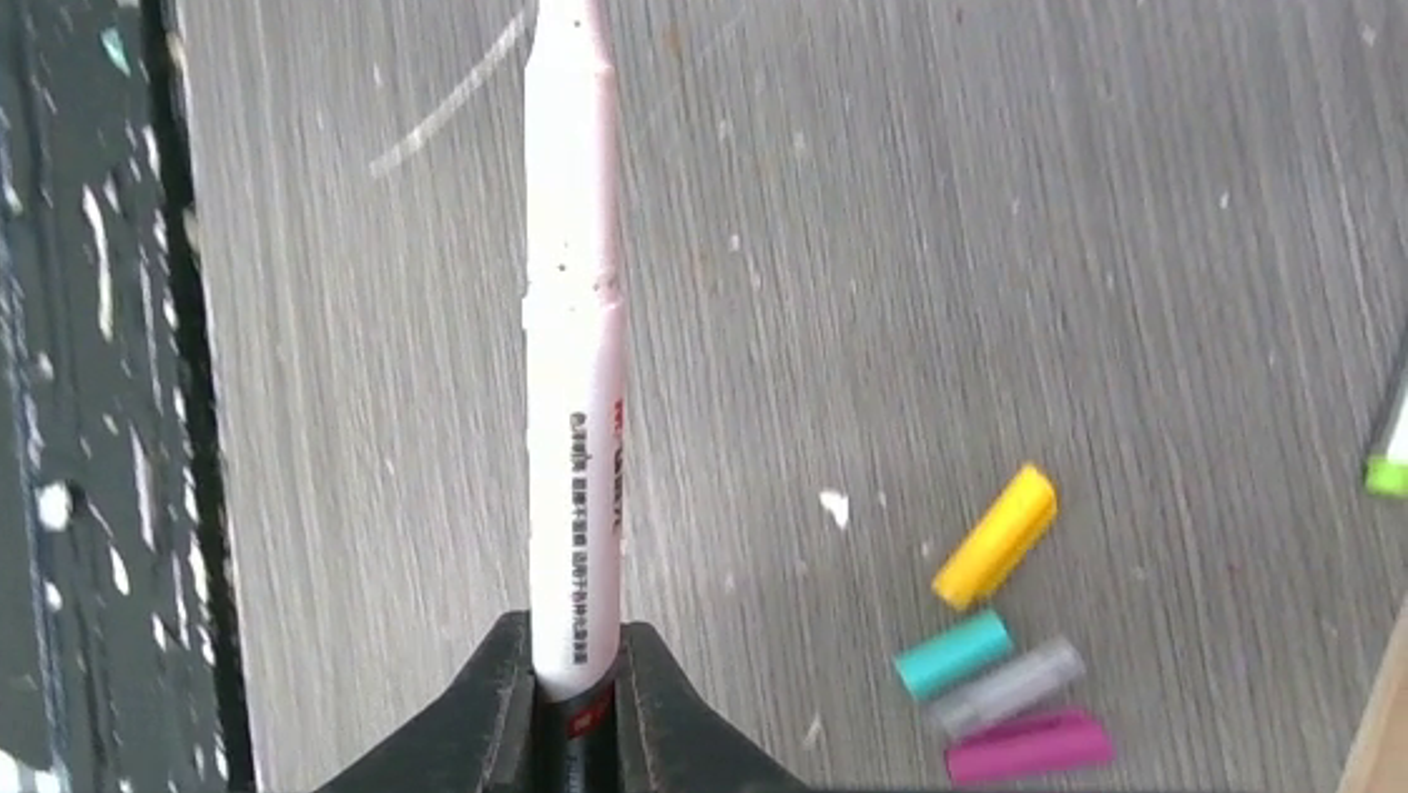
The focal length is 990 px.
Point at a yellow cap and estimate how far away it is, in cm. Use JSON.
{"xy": [1020, 515], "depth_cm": 26.2}
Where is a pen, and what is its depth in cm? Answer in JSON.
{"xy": [573, 319], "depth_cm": 9.7}
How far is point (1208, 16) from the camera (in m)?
0.27
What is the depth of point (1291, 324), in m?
0.26
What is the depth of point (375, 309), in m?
0.31
